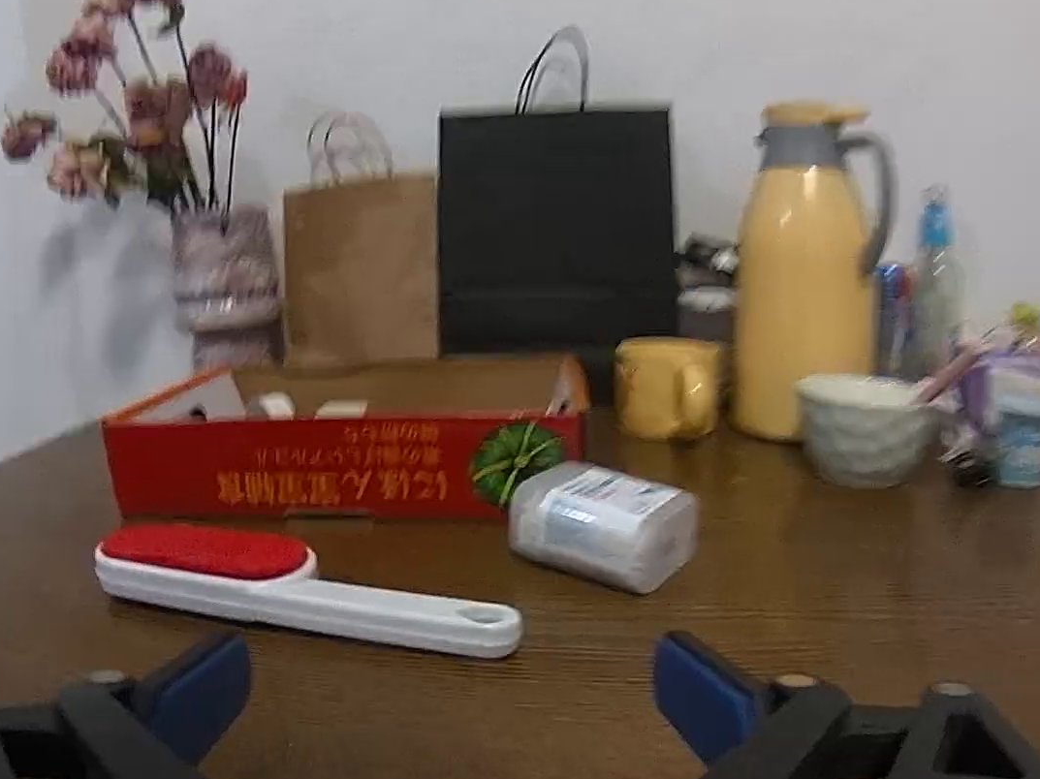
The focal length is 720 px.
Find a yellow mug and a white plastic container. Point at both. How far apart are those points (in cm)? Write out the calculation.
Yellow mug: at (665, 380), depth: about 61.2 cm
White plastic container: at (600, 524), depth: about 35.1 cm
Offset in the image plane: about 15.4 cm
Depth offset = 61.2 - 35.1 = 26.1 cm
Distance = sqrt(offset in the image plane^2 + depth offset^2) = sqrt(15.4^2 + 26.1^2) = 30.3 cm
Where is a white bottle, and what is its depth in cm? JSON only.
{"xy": [939, 279], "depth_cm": 69.6}
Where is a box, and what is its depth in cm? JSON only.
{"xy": [444, 441], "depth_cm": 43.8}
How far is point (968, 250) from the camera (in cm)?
71.7
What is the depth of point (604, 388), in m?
0.753
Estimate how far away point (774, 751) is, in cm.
7.2
